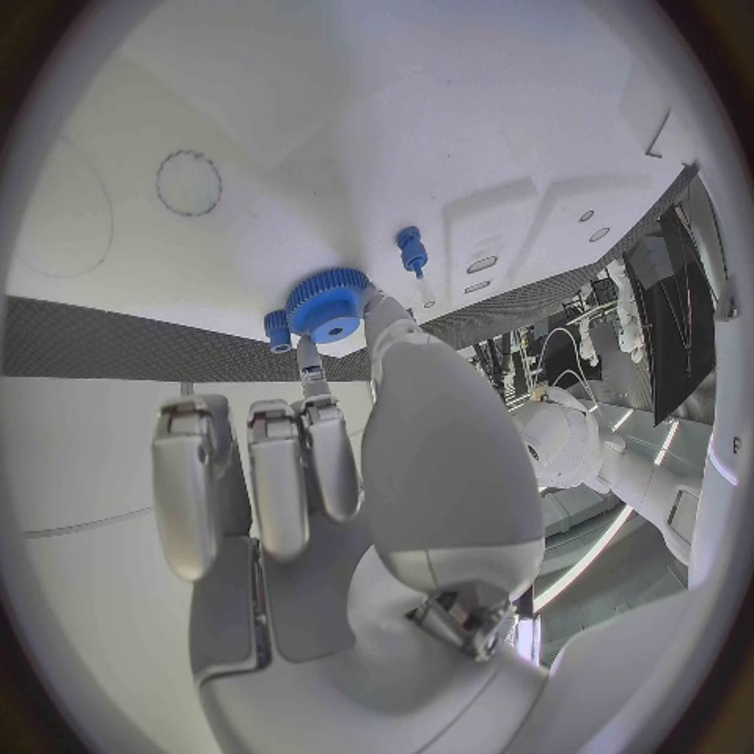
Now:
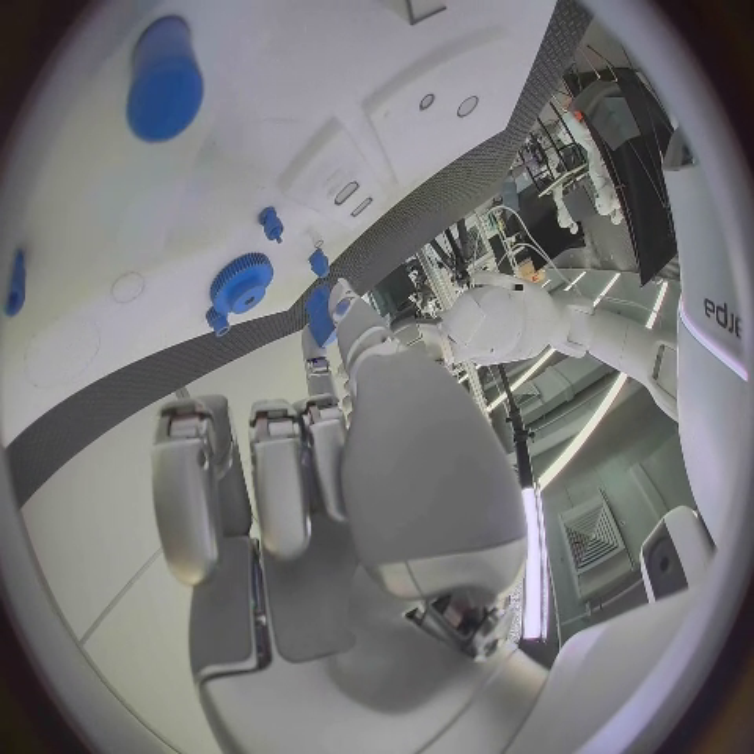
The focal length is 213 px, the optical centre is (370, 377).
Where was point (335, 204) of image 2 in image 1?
[466, 271]
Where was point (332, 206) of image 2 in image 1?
[462, 271]
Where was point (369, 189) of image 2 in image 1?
[497, 272]
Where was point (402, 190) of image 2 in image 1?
[507, 287]
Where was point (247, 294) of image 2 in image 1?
[337, 321]
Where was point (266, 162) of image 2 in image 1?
[466, 170]
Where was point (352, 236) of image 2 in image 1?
[441, 312]
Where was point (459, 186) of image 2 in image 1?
[537, 300]
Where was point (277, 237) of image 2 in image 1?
[417, 270]
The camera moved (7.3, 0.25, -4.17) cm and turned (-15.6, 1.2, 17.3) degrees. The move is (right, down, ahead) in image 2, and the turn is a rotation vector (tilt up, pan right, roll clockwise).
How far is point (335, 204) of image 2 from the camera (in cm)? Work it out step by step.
Same point in image 1: (466, 271)
Lens distortion: too large to triangulate
Estimated depth ~ 16.2 cm
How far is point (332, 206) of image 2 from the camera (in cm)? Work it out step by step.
Same point in image 1: (462, 271)
Lens distortion: too large to triangulate
Estimated depth ~ 16.2 cm
